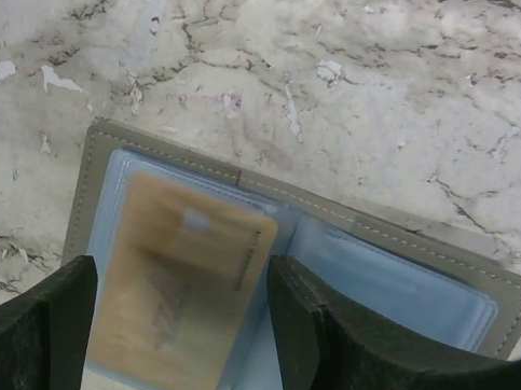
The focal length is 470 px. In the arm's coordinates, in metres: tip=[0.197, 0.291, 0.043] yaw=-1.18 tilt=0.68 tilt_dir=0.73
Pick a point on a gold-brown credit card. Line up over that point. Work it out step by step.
Gold-brown credit card: pixel (192, 241)
Where the gripper would land: (197, 247)
Error right in the picture ≈ -0.002 m
Error up in the picture ≈ 0.002 m
Picture right, in the arm's axes = (cos(yaw), sin(yaw)) = (cos(-1.18), sin(-1.18)) = (0.381, -0.925)
Picture up, in the arm's axes = (-sin(yaw), cos(yaw)) = (0.925, 0.381)
Move = error right × picture right + error up × picture up = -0.002 × (0.381, -0.925) + 0.002 × (0.925, 0.381) = (0.001, 0.003) m
Target = tip + move = (0.197, 0.291) + (0.001, 0.003) = (0.198, 0.294) m
Distance to move = √(0.001² + 0.003²) = 0.003 m
Lined up to begin with (within 0.02 m)? 0.003 < 0.02, so yes
